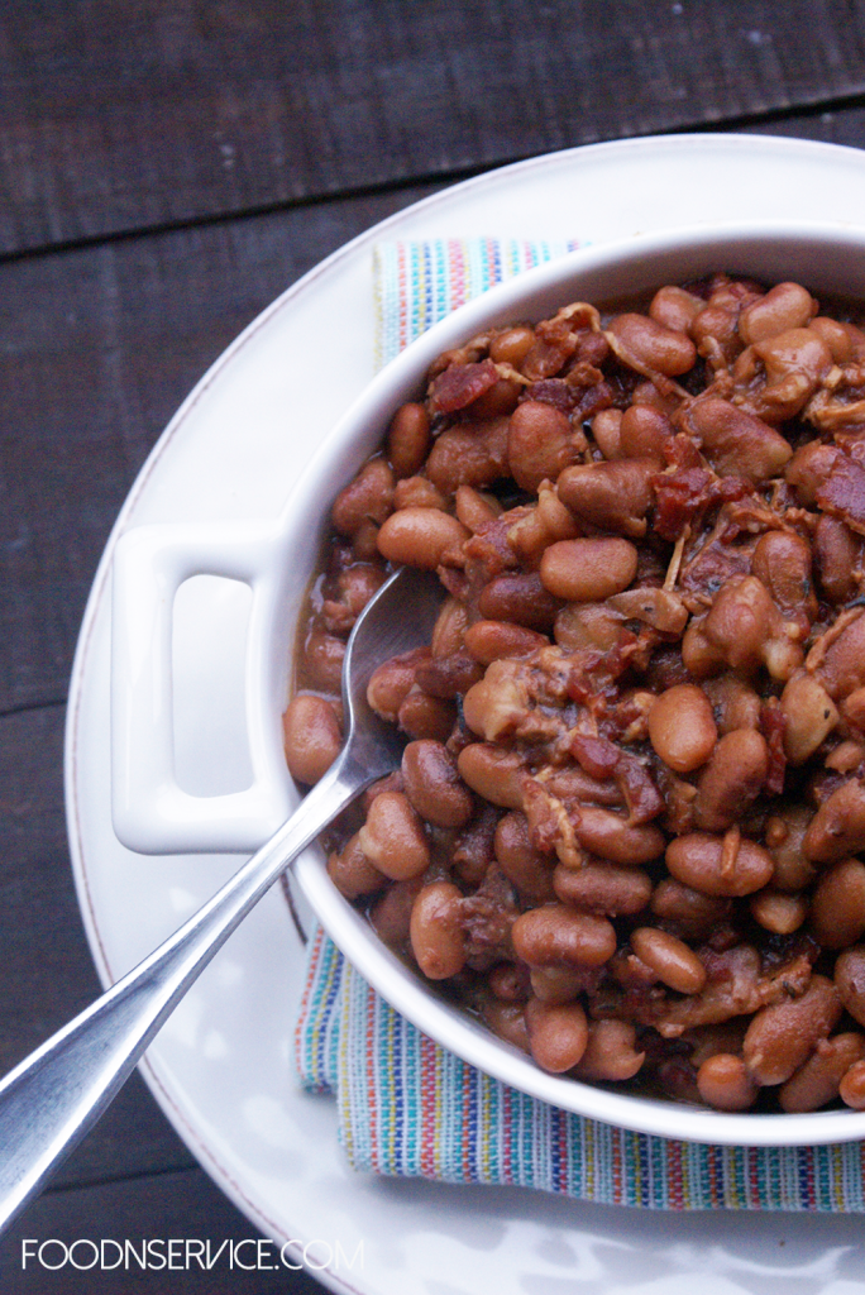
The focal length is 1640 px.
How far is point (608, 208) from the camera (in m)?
0.252
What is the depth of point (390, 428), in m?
0.225
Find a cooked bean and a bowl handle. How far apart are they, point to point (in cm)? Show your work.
Cooked bean: pixel (791, 1032), depth ~ 19.9 cm
Bowl handle: pixel (153, 703), depth ~ 20.9 cm
Offset in the image plane ~ 8.8 cm
Depth offset = 20.9 - 19.9 = 1.0 cm
Distance = sqrt(offset in the image plane**2 + depth offset**2) = sqrt(8.8**2 + 1.0**2) = 8.9 cm
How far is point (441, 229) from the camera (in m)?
0.255
